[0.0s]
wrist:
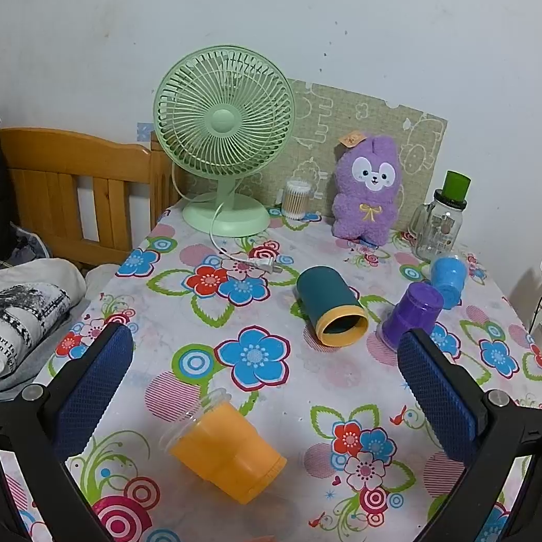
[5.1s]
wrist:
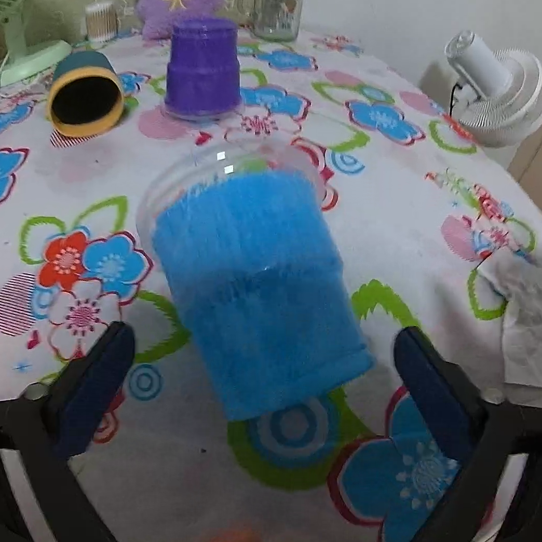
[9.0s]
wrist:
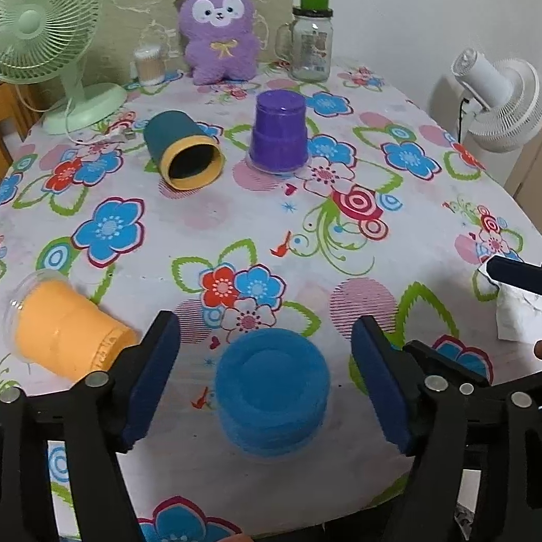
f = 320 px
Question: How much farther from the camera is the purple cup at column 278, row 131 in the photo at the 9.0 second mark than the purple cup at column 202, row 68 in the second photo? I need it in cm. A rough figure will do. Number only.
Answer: 10

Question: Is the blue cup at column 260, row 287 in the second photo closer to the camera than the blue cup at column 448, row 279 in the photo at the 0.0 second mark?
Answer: Yes

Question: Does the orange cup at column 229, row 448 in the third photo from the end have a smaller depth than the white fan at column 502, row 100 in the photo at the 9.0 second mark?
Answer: Yes

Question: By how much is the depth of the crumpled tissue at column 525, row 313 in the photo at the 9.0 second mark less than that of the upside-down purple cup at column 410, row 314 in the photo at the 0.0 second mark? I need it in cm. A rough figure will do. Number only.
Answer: 13

